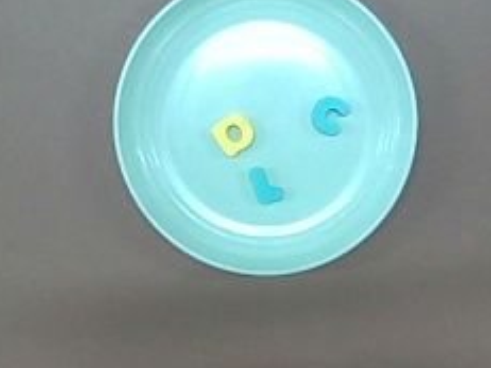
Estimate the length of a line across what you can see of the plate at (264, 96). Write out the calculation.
Real size ≈ 19.5 cm
Opposite edges: (115, 123), (415, 123)
Size in pixels = 415 - 115 = 300 px
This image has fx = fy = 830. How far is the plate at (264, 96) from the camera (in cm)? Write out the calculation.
Depth = focal length · real size / size in pixels = 830 · 19.5 / 300 = 54.0 cm
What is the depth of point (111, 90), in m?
0.559
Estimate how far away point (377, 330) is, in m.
0.583
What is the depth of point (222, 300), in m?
0.580
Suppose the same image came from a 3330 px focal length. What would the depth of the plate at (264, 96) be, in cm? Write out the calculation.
Depth = focal length · real size / size in pixels = 3330 · 19.5 / 300 = 216.4 cm
